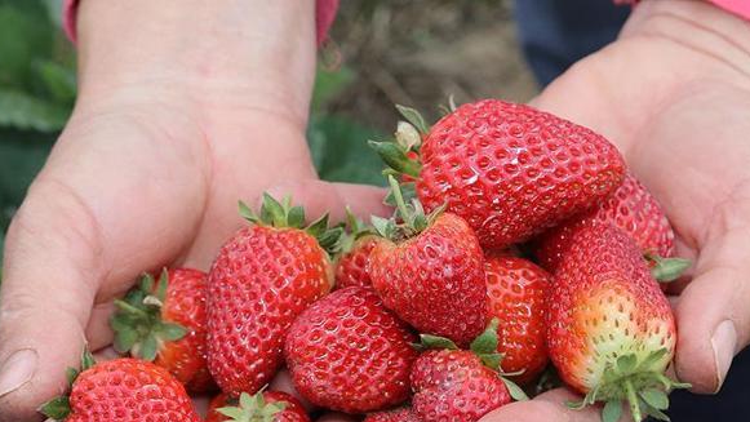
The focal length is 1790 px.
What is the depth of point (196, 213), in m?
0.466
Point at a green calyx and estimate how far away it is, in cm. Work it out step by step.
Pixel: (633, 390)
Edges: (569, 407), (688, 383)
Size in the image = sqrt((688 - 569)^2 + (407 - 383)^2) = 121 px
Actual size ≈ 2.7 cm
Distance = focal length * actual size / size in the image = 1790 * 2.7 / 121 = 39.9 cm
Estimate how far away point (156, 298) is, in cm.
44.3
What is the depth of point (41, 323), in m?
0.399
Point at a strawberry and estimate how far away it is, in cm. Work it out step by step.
Pixel: (505, 167)
Edges: (373, 146), (621, 180)
Size in the image = sqrt((621 - 373)^2 + (180 - 146)^2) = 250 px
Actual size ≈ 6.1 cm
Distance = focal length * actual size / size in the image = 1790 * 6.1 / 250 = 43.7 cm
